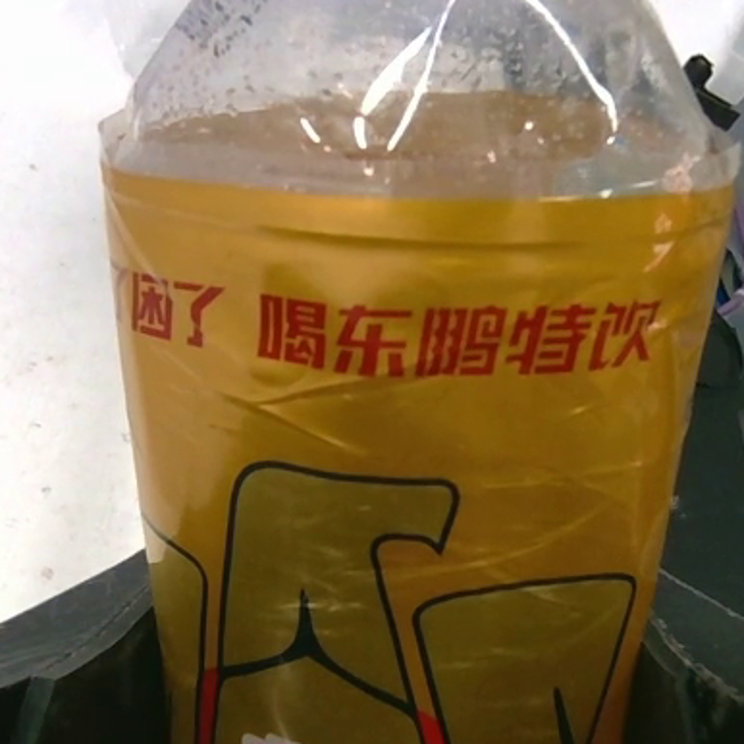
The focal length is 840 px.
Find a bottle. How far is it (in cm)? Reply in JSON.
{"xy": [419, 160], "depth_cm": 6.7}
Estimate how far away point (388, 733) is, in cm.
8.0
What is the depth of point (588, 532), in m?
0.077
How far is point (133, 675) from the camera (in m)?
0.092
